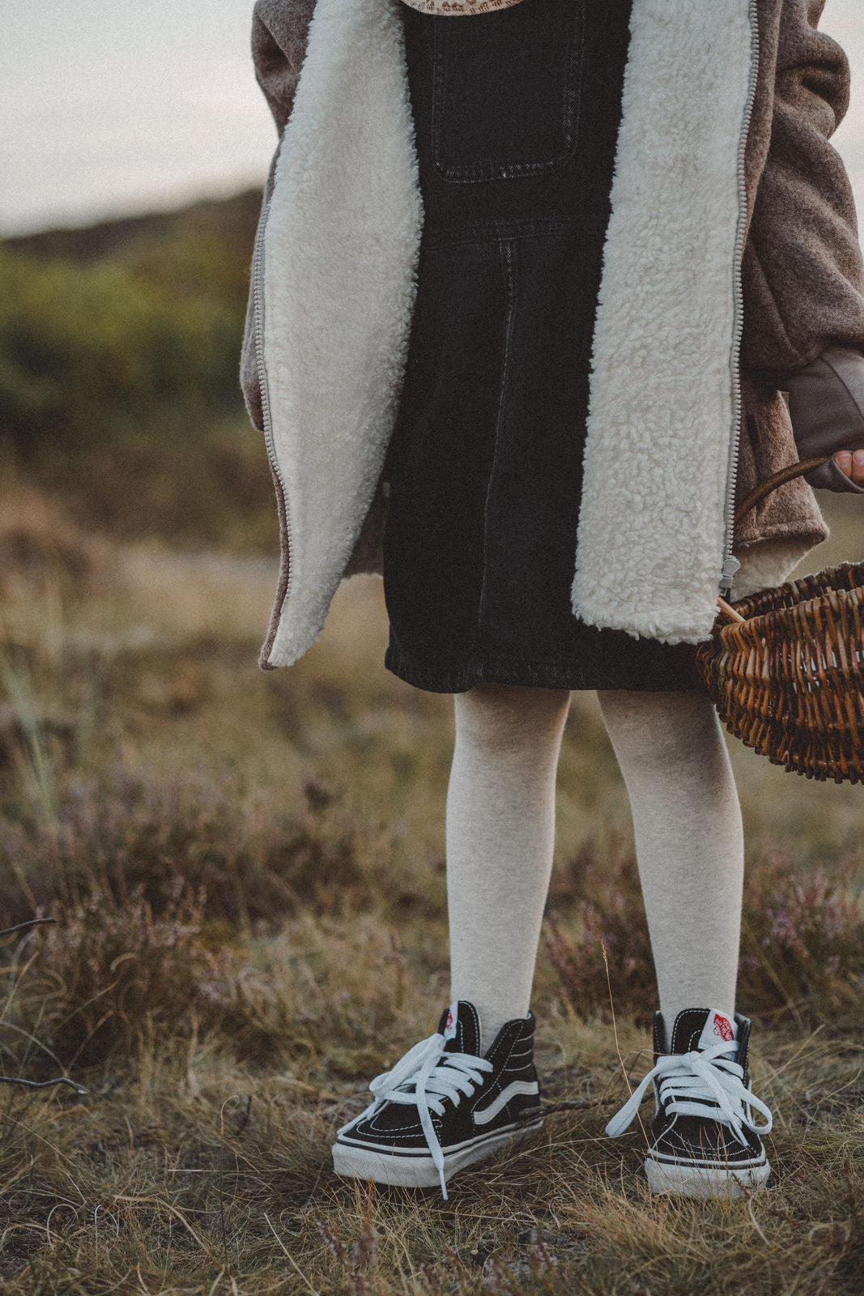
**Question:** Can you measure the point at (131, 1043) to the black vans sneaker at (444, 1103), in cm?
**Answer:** The distance is about 38.5 cm.

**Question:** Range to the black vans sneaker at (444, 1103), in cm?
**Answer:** I'd estimate 103.5 cm.

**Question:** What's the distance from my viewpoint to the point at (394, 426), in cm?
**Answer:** It's roughly 110.1 cm from the lens.

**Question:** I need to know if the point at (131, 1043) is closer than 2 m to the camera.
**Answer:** Yes.

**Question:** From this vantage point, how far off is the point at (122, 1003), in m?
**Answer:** Maybe 1.305 m.

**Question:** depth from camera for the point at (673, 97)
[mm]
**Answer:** Close to 938 mm.

